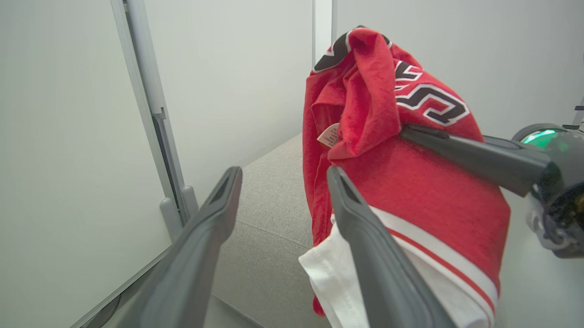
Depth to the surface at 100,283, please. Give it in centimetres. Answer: roughly 52.9 cm
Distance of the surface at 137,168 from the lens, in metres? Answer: roughly 0.583 m
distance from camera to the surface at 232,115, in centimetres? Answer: roughly 87.1 cm
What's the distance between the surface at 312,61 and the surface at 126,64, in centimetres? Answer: roughly 107.5 cm
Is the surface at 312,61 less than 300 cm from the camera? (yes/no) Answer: yes
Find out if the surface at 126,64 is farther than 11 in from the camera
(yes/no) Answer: yes
